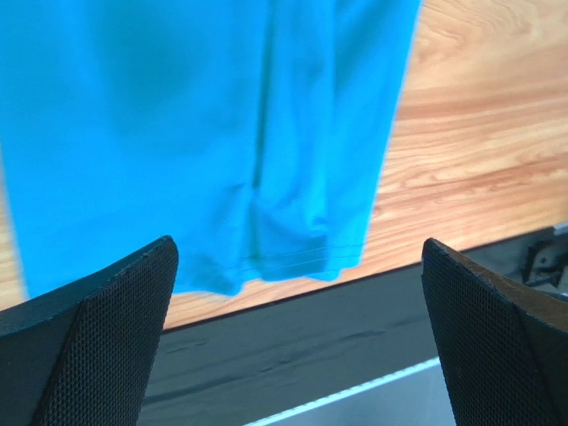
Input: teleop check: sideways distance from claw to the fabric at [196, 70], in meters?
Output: That's 0.052 m left.
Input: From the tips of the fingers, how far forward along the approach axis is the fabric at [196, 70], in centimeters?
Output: Approximately 10.1 cm.
